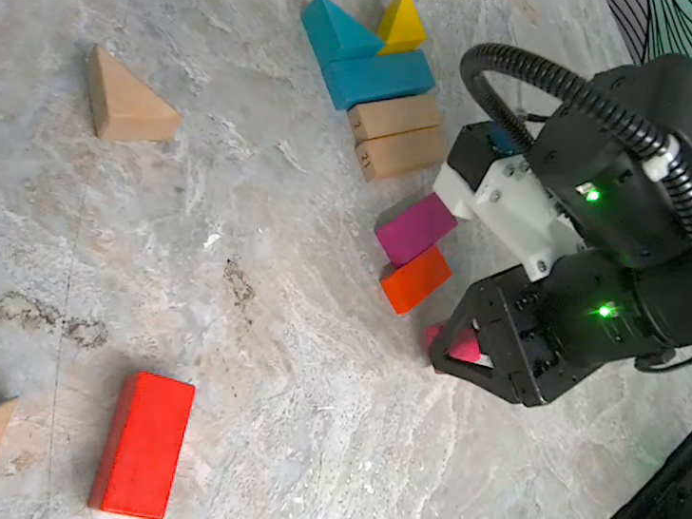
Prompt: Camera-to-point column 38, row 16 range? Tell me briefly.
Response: 35.5 cm from the camera.

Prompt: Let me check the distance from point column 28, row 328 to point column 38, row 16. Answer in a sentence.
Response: I'd say 16.1 cm.

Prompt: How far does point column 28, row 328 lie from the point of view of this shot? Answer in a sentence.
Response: It's 31.7 cm away.

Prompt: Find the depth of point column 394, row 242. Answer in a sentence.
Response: It's about 43.7 cm away.

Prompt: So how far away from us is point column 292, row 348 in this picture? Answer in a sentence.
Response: That's 38.3 cm.

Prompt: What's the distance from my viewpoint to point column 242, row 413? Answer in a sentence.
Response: The depth is 36.0 cm.

